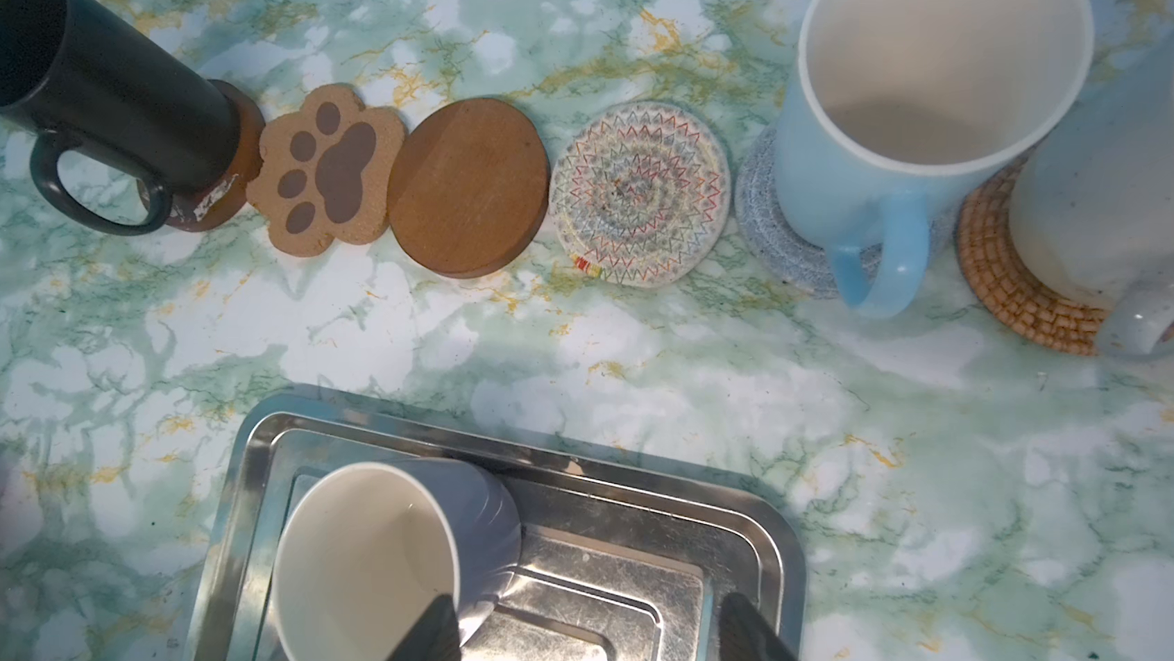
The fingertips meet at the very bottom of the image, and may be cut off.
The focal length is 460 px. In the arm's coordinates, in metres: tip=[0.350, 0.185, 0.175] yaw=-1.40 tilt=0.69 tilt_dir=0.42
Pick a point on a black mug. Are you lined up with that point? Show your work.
Black mug: at (61, 67)
Where the gripper would land if lowered straight down: (634, 519)
Gap right in the image ≈ -0.293 m
Gap up in the image ≈ 0.215 m
Image right, in the arm's axes = (cos(yaw), sin(yaw)) = (cos(-1.40), sin(-1.40)) = (0.170, -0.985)
Image up, in the arm's axes = (-sin(yaw), cos(yaw)) = (0.985, 0.170)
Move = gap right · image right + gap up · image up = -0.293 · (0.170, -0.985) + 0.215 · (0.985, 0.170) = (0.162, 0.325) m
Target = tip + move = (0.350, 0.185) + (0.162, 0.325) = (0.512, 0.510) m
Length of the move = √(0.162² + 0.325²) = 0.363 m
Lined up (within 0.02 m)? 0.363 ≥ 0.02, so no
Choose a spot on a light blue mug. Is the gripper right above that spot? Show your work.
Light blue mug: at (945, 39)
Where the gripper would land if lowered straight down: (634, 519)
Gap right in the image ≈ 0.129 m
Gap up in the image ≈ 0.181 m
Image right, in the arm's axes = (cos(yaw), sin(yaw)) = (cos(-1.40), sin(-1.40)) = (0.170, -0.985)
Image up, in the arm's axes = (-sin(yaw), cos(yaw)) = (0.985, 0.170)
Move = gap right · image right + gap up · image up = 0.129 · (0.170, -0.985) + 0.181 · (0.985, 0.170) = (0.200, -0.096) m
Target = tip + move = (0.350, 0.185) + (0.200, -0.096) = (0.550, 0.089) m
Length of the move = √(0.200² + (-0.096)²) = 0.222 m
Lined up (within 0.02 m)? 0.222 ≥ 0.02, so no
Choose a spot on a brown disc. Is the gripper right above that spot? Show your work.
Brown disc: at (468, 186)
Where the gripper would land if lowered straight down: (634, 519)
Gap right in the image ≈ -0.101 m
Gap up in the image ≈ 0.186 m
Image right, in the arm's axes = (cos(yaw), sin(yaw)) = (cos(-1.40), sin(-1.40)) = (0.170, -0.985)
Image up, in the arm's axes = (-sin(yaw), cos(yaw)) = (0.985, 0.170)
Move = gap right · image right + gap up · image up = -0.101 · (0.170, -0.985) + 0.186 · (0.985, 0.170) = (0.166, 0.131) m
Target = tip + move = (0.350, 0.185) + (0.166, 0.131) = (0.516, 0.316) m
Length of the move = √(0.166² + 0.131²) = 0.211 m
Lined up (within 0.02 m)? 0.211 ≥ 0.02, so no
